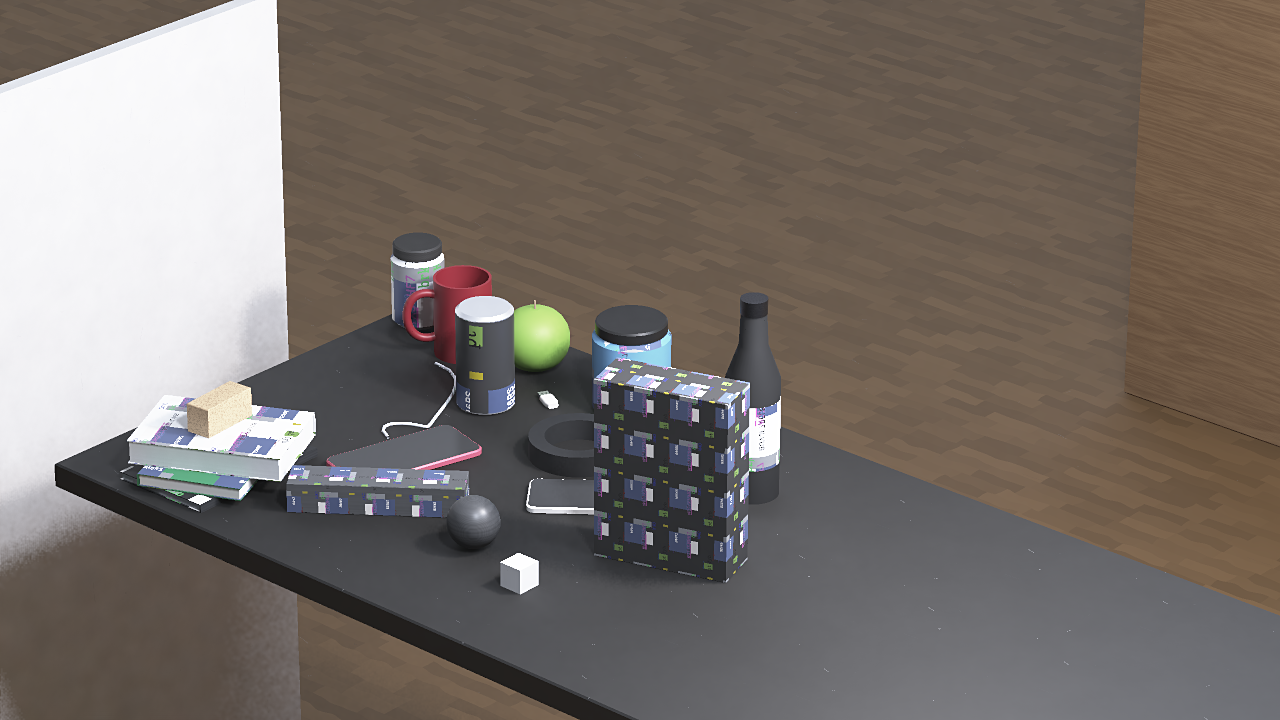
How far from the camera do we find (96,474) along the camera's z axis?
485.3cm

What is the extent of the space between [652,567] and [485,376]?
1.338 ft

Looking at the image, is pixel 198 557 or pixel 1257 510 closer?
pixel 198 557

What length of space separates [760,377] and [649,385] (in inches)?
7.59

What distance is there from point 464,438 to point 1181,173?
1934 mm

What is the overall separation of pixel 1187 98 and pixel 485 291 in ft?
5.686

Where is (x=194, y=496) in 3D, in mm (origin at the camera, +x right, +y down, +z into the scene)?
(-480, 147, 4784)

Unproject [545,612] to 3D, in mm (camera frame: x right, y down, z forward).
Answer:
(-97, 260, 4569)

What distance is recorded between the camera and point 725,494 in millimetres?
4584

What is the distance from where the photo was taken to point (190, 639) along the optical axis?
5.536 metres

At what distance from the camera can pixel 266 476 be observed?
4.787 metres

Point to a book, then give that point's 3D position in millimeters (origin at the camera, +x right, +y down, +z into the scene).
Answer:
(228, 450), at (-444, 98, 4790)

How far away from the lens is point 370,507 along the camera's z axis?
4762 mm

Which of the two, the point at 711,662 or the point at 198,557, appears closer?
the point at 711,662

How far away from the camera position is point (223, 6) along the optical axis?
527.7cm

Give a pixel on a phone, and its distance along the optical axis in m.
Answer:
(412,451), 4.887 m

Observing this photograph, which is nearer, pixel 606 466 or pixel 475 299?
pixel 606 466

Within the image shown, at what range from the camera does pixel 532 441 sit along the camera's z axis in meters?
4.875

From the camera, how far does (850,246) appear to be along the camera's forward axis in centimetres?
725.2
